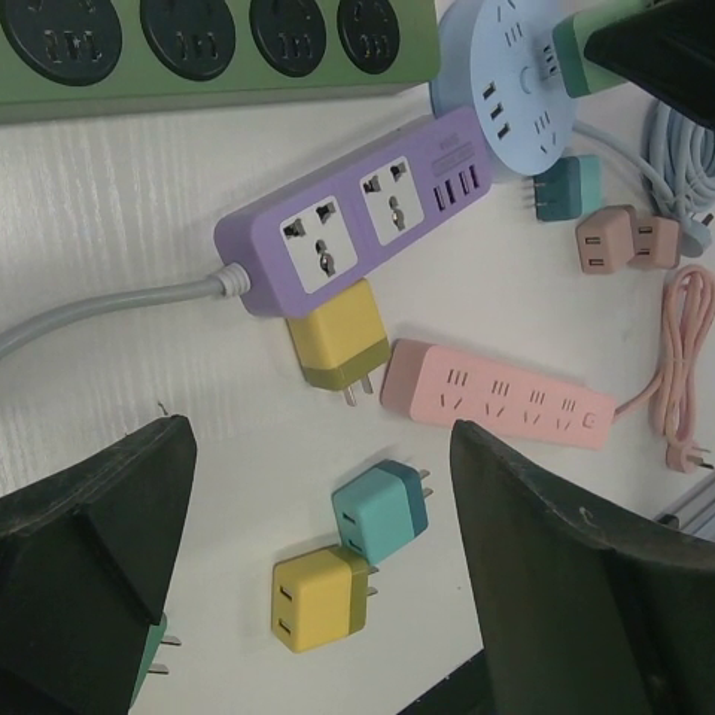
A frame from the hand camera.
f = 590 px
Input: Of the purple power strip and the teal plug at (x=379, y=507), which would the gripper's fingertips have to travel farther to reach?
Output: the purple power strip
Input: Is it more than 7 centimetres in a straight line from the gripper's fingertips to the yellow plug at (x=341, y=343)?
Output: yes
